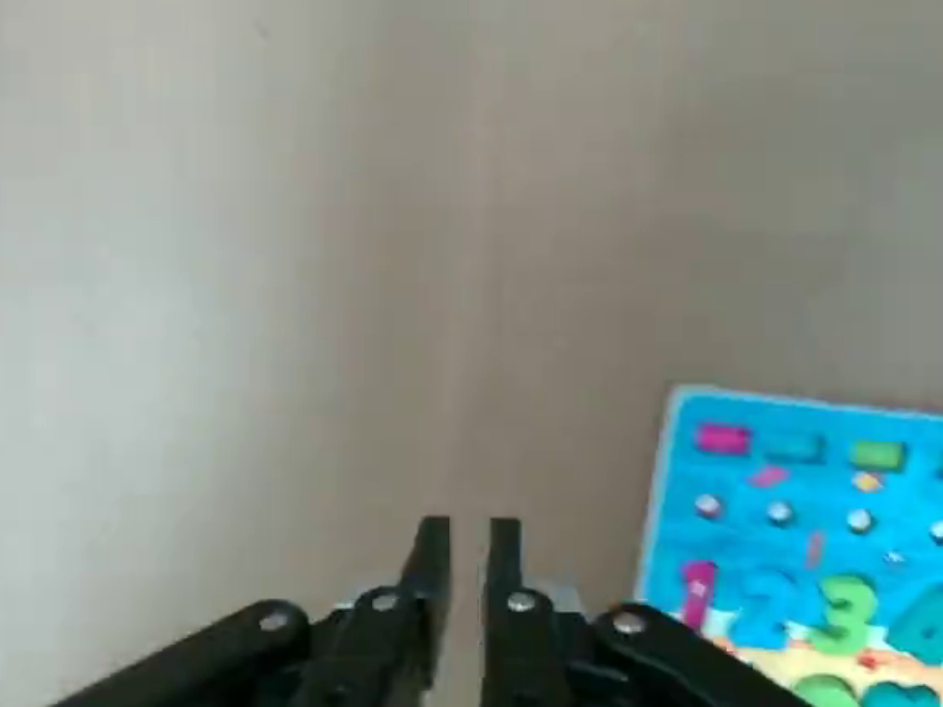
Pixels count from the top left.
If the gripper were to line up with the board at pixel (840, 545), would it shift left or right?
Right
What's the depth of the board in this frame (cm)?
29.0 centimeters
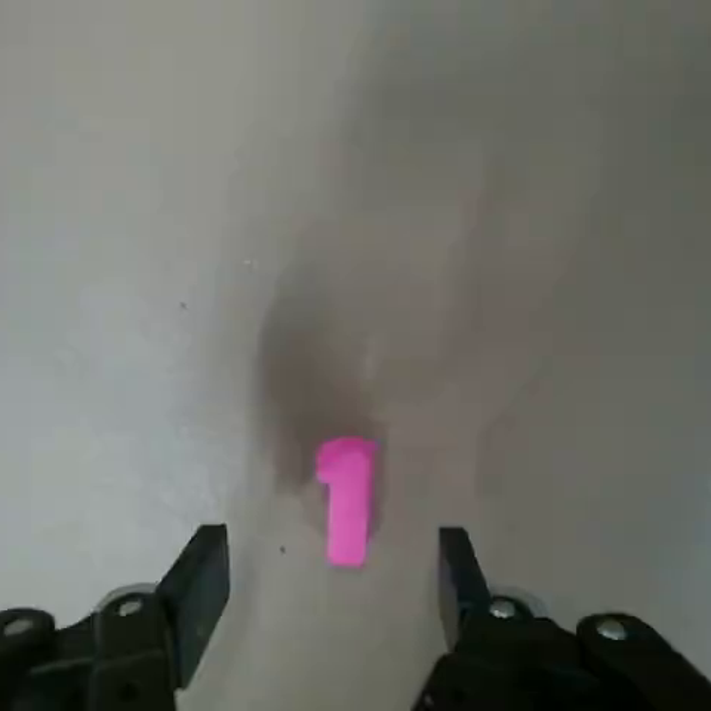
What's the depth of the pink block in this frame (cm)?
16.9 centimeters
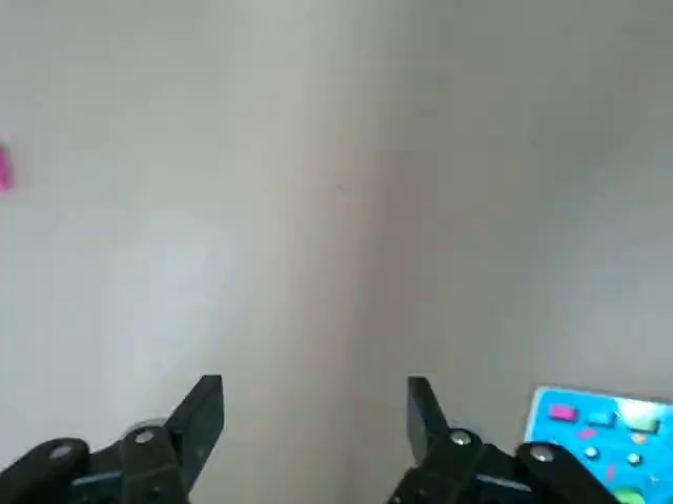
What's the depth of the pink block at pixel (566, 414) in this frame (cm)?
34.6 centimeters
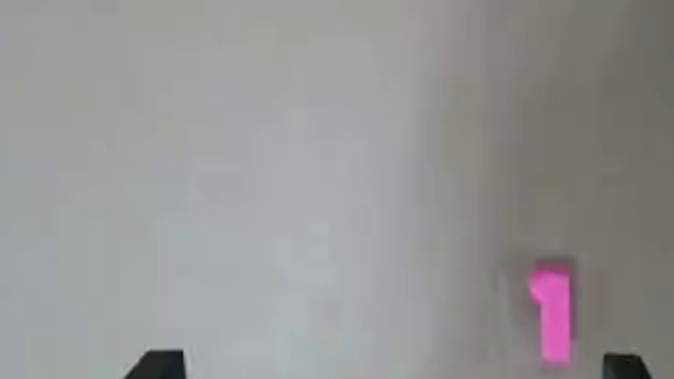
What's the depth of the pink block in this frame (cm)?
31.2 centimeters
